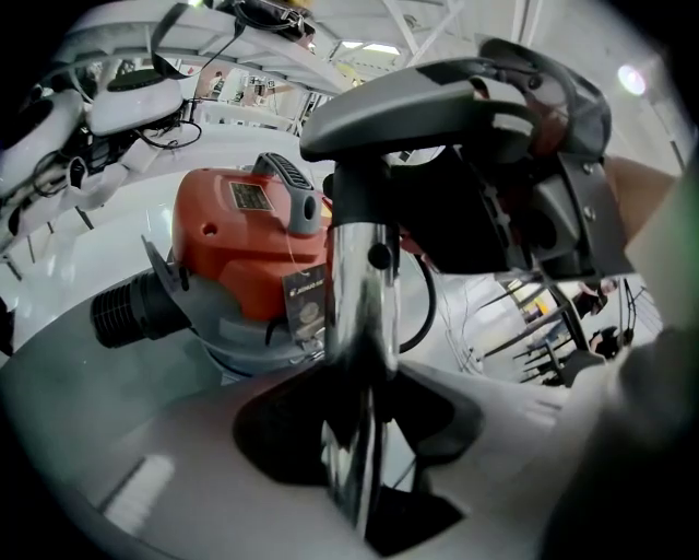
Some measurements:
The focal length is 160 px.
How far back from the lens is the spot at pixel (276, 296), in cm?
14.0
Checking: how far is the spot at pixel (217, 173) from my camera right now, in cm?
14.0
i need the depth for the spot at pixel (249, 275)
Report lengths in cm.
12.1
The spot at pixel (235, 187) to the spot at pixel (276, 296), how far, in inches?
5.2
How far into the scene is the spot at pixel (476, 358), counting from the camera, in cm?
87.7
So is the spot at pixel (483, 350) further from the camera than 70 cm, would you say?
Yes
